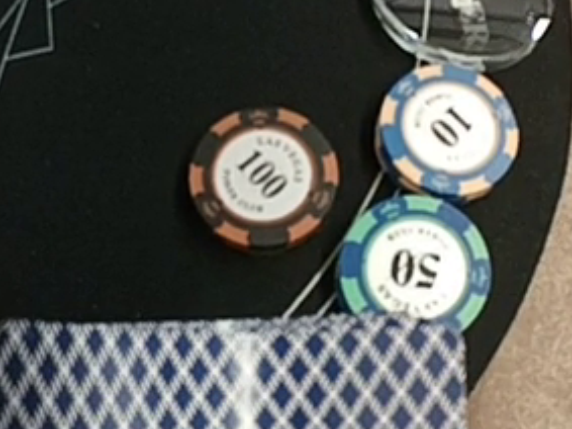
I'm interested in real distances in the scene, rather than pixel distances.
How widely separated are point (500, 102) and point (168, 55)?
100mm

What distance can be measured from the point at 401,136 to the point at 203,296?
0.069 metres

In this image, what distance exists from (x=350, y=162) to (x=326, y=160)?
0.038 ft

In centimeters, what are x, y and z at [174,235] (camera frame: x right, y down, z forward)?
(-3.1, 0.6, 18.6)

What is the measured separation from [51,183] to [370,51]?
10.4 centimetres

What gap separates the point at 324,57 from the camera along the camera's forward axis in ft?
0.663

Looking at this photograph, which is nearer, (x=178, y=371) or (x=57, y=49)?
(x=178, y=371)

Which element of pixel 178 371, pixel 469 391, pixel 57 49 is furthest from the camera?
pixel 57 49

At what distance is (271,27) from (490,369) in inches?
4.73

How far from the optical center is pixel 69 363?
6.4 cm

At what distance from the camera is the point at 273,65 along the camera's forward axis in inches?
7.94

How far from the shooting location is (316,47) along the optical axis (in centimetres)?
20.3

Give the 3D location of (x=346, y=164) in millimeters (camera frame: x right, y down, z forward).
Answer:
(17, -14, 191)

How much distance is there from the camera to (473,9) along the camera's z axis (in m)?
0.203

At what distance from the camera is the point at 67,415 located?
0.207ft

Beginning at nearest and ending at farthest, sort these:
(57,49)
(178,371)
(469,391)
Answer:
(178,371), (469,391), (57,49)

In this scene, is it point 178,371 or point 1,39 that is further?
point 1,39

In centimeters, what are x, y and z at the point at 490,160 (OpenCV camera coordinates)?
(5.6, -1.5, 18.2)

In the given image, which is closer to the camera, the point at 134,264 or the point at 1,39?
the point at 134,264

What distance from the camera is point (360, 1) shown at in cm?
20.8

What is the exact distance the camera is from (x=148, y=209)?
18.8 centimetres

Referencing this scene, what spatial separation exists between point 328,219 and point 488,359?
58 mm

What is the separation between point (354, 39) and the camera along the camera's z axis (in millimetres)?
204
